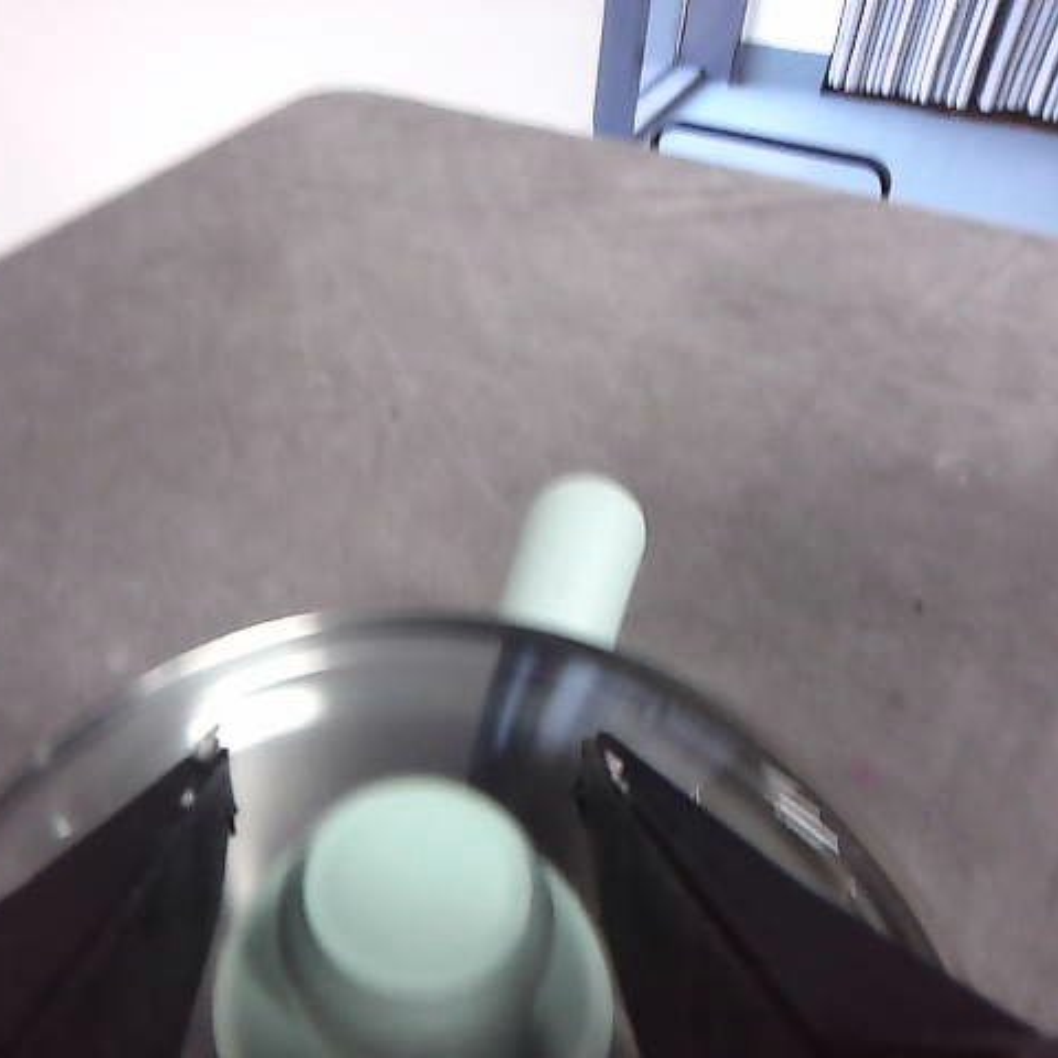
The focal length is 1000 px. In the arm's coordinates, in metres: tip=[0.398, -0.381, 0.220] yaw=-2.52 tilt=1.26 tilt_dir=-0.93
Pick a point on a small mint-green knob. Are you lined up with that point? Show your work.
Small mint-green knob: pixel (419, 887)
Going straight down, the gripper lands at: (417, 773)
Offset right in the picture ≈ 0.000 m
Offset up in the picture ≈ -0.015 m
Picture right, in the arm's axes = (cos(yaw), sin(yaw)) = (cos(-2.52), sin(-2.52)) = (-0.813, -0.582)
Picture up, in the arm's axes = (-sin(yaw), cos(yaw)) = (0.582, -0.813)
Move = offset right · picture right + offset up · picture up = 0.000 · (-0.813, -0.582) + (-0.015) · (0.582, -0.813) = (-0.009, 0.012) m
Goal = tip + move = (0.398, -0.381) + (-0.009, 0.012) = (0.389, -0.369) m
Length of the move = √((-0.009)² + 0.012²) = 0.015 m
Lined up (within 0.02 m)? 0.015 < 0.02, so yes
